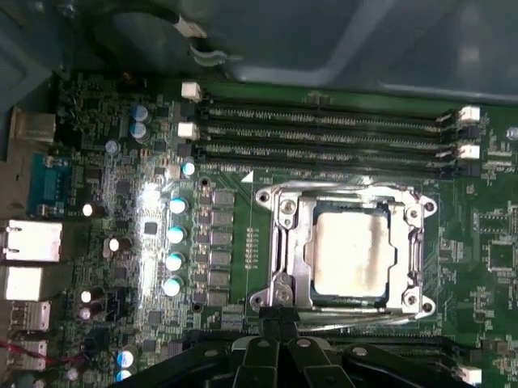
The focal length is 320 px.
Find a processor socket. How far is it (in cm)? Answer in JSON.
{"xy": [346, 250], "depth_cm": 17.0}
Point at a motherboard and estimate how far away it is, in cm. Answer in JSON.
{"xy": [218, 201], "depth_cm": 16.9}
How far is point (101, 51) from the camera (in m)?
0.147
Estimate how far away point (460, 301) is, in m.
0.182
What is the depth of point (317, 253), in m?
0.169
